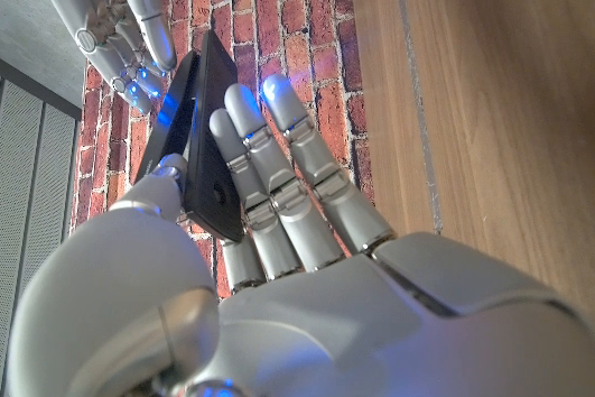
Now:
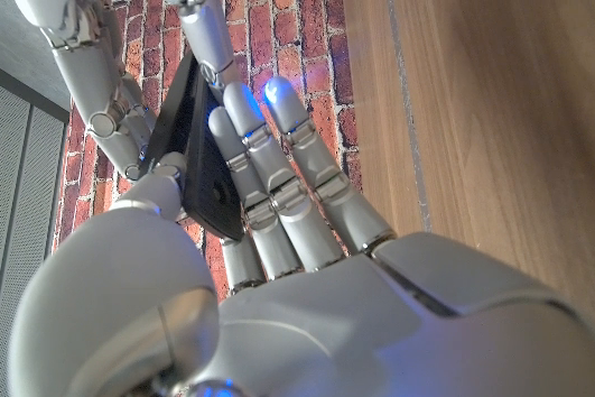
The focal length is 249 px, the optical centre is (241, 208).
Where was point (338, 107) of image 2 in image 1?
[347, 94]
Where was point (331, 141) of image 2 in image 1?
[339, 129]
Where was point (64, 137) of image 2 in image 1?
[76, 133]
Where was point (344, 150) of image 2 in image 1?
[353, 138]
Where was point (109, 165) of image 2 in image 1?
[121, 158]
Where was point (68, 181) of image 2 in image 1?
[83, 174]
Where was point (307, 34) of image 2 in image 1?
[315, 21]
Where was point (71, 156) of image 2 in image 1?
[84, 150]
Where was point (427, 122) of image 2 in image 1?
[435, 103]
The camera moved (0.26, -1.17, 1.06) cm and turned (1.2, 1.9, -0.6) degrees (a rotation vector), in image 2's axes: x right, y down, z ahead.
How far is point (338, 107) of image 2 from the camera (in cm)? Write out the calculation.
Match in image 1: (347, 94)
Lens distortion: small, but non-square pixels can throw off triangulation
Depth: about 60.2 cm
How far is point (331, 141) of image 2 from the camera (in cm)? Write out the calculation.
Match in image 1: (339, 129)
Lens distortion: small, but non-square pixels can throw off triangulation
Depth: about 59.1 cm
